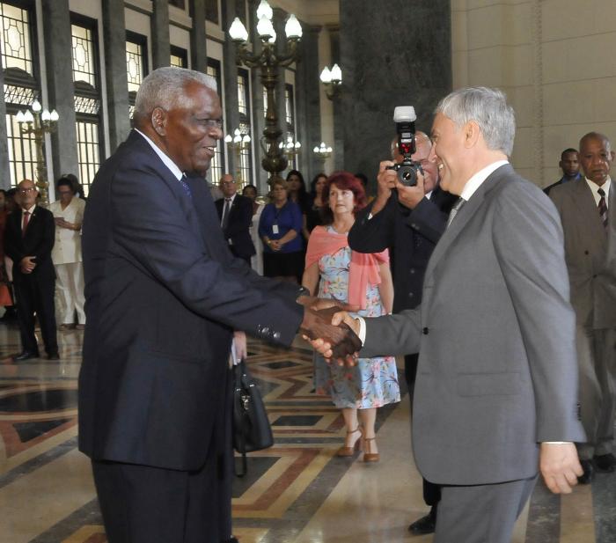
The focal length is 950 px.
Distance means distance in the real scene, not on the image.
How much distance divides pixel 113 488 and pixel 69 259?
8920mm

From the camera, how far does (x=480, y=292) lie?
97.3 inches

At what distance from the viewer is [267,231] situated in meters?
11.2

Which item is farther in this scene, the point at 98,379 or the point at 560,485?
the point at 98,379

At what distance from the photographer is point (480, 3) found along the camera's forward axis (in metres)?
8.02

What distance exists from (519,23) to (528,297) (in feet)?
20.5

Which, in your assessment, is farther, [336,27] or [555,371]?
[336,27]

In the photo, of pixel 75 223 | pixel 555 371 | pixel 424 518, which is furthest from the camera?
pixel 75 223

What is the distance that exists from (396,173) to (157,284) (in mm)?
1153

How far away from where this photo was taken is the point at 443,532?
2.56 m

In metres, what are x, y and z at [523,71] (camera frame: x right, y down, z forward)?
(1.84, -1.71, 8.09)

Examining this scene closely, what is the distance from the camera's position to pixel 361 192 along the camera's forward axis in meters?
6.09

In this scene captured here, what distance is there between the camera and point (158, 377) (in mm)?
2885

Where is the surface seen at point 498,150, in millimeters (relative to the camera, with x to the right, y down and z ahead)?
(520, -329, 2584)

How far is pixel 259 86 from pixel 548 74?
24967 mm

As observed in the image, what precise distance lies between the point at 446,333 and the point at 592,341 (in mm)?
3128

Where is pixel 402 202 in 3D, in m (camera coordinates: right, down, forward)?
(0.37, -0.27, 3.70)

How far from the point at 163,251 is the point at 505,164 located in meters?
1.04

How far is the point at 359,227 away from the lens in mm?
4609

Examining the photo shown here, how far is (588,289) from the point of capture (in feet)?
17.3

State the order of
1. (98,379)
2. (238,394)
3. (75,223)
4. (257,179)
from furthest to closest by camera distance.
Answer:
(257,179), (75,223), (238,394), (98,379)

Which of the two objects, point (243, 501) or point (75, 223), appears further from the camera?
point (75, 223)

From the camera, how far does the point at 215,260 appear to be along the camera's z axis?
3.15 meters
